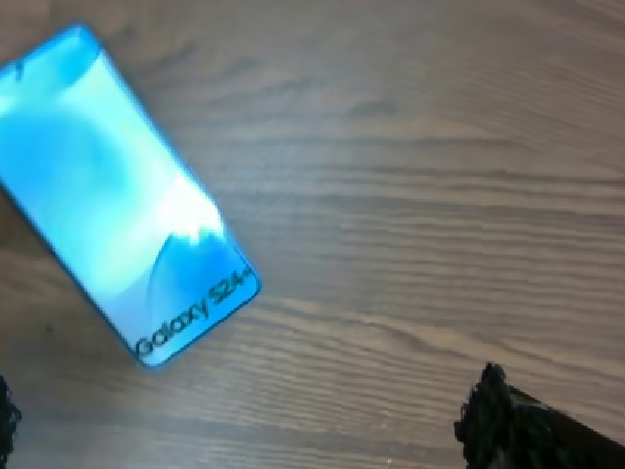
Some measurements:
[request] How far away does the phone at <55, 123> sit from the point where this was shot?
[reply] 220 mm.
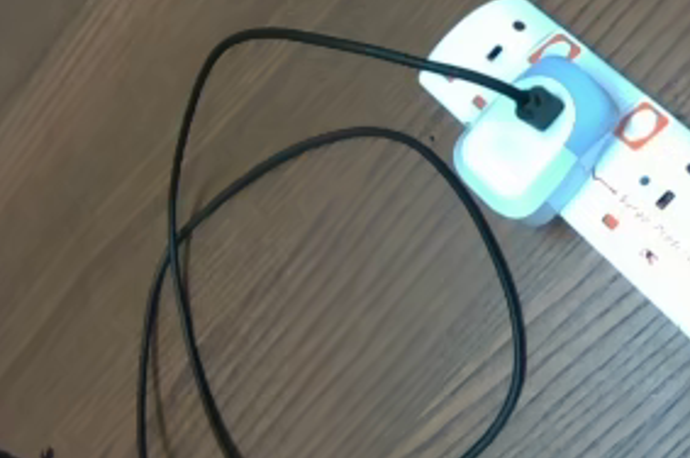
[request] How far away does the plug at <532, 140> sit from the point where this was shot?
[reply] 330 mm.
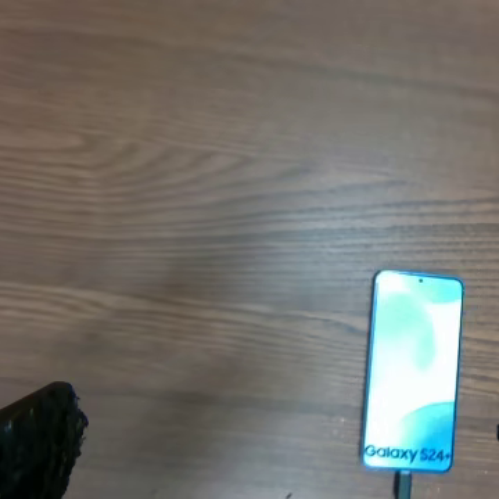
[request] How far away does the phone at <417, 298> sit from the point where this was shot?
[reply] 370 mm.
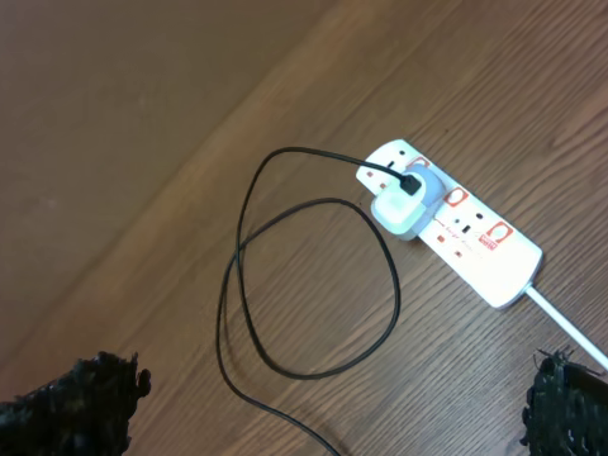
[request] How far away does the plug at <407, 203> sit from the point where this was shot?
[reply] 382 mm.
